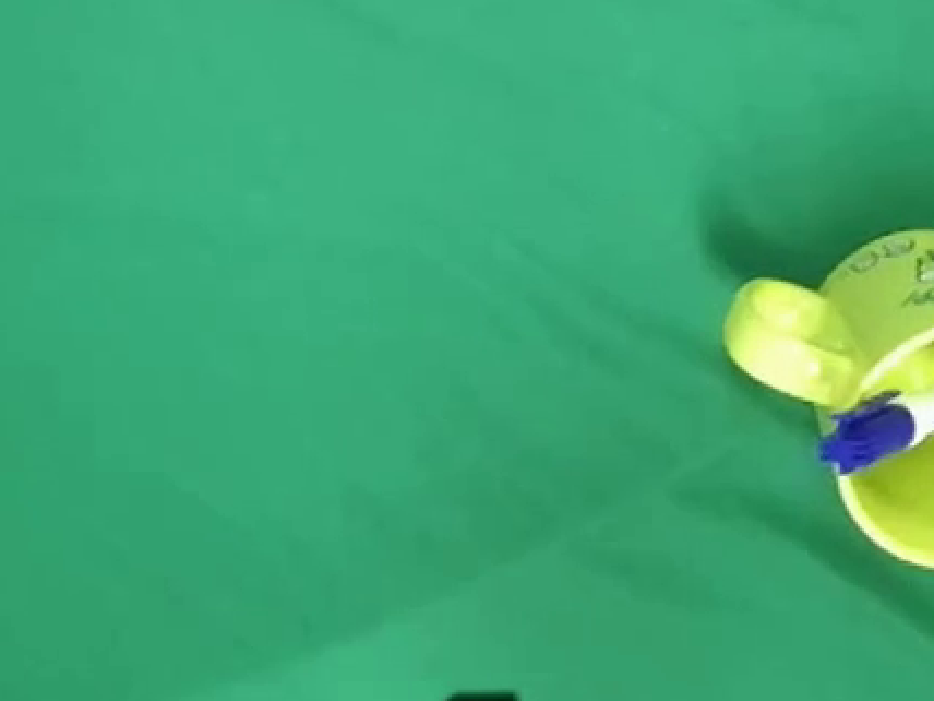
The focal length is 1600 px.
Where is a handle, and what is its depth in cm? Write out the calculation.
Location: (784, 333)
Edges: (729, 316), (856, 363)
Size in pixels = √((856 - 729)² + (363 - 316)²) = 135 px
Actual size ≈ 4.3 cm
Distance = focal length · actual size / size in pixels = 1600 · 4.3 / 135 = 51.0 cm
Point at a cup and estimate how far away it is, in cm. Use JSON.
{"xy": [919, 311], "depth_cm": 50.1}
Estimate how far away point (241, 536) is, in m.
0.61
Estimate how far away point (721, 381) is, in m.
0.59
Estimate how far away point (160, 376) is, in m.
0.58
